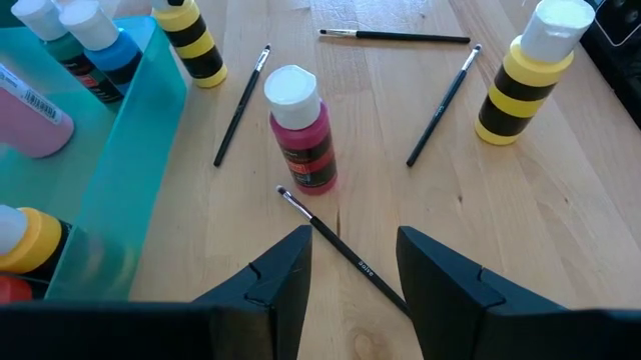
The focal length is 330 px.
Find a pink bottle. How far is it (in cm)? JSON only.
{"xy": [298, 116], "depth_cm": 16.6}
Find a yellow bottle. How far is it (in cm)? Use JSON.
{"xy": [537, 60], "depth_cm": 17.9}
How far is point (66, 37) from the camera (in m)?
0.238
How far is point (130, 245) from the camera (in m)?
0.225
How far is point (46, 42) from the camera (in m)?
0.238
